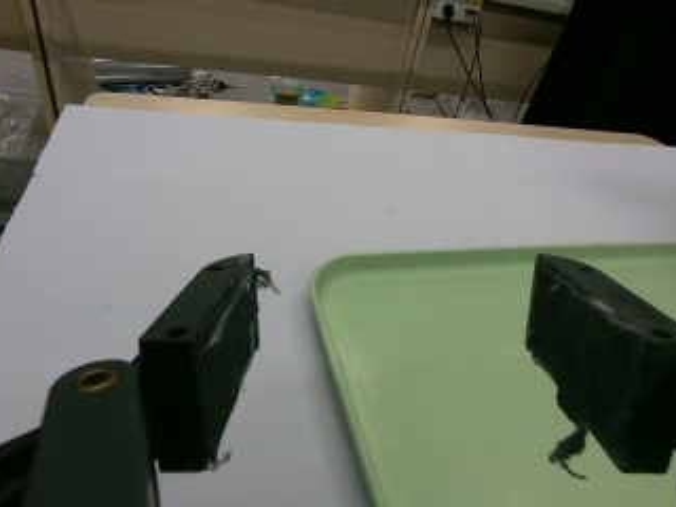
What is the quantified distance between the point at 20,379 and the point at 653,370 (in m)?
0.228

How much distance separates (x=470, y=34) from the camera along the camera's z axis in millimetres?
1740

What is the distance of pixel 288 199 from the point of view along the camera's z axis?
34.5 cm

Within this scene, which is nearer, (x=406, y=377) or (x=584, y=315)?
(x=584, y=315)

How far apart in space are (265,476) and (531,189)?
1.152ft

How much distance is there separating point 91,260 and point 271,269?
10.0 centimetres

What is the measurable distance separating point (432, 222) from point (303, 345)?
16.0 centimetres

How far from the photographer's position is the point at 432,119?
1.942 ft

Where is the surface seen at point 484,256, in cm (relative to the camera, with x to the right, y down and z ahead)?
(9.8, 0.2, 30.1)

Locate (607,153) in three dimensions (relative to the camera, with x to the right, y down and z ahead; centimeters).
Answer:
(32.4, -12.0, 53.4)

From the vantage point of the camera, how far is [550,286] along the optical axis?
91mm

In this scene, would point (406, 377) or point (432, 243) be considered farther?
point (432, 243)

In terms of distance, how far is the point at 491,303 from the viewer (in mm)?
276

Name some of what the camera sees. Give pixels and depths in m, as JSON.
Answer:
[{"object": "tray", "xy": [459, 317], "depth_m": 0.262}]

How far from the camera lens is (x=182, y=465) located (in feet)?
0.236

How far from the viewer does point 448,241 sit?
1.076ft

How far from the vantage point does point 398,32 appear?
164.1cm

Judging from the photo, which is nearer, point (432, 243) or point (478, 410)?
point (478, 410)
